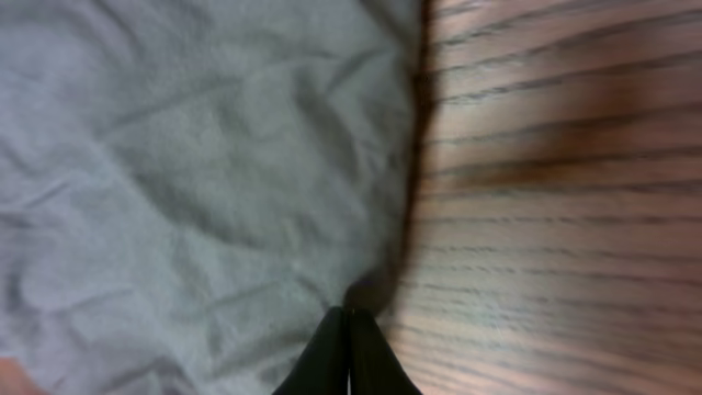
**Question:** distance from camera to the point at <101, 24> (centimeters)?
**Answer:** 14.6 centimeters

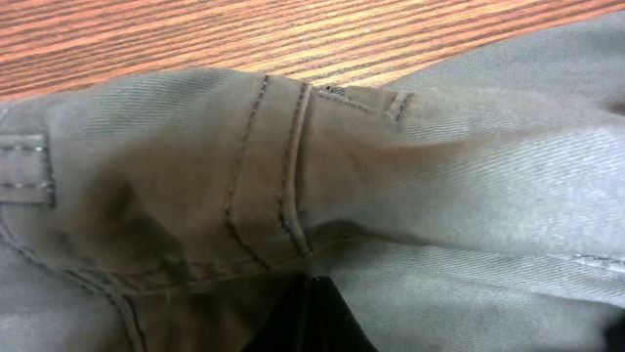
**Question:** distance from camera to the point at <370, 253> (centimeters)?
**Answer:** 10.4 centimeters

